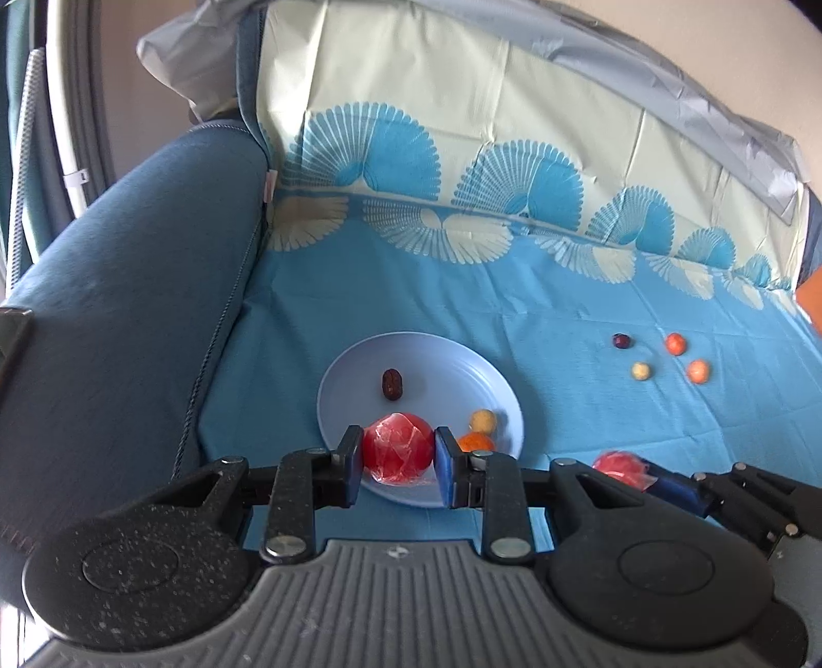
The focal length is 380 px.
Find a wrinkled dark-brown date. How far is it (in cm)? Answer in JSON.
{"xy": [393, 384], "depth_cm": 37.9}
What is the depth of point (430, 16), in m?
0.453
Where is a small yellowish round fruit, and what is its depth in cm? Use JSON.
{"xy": [484, 420], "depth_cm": 35.8}
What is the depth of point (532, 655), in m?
0.036
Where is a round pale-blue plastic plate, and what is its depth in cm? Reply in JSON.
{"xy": [355, 370], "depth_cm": 38.5}
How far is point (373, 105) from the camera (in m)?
0.532
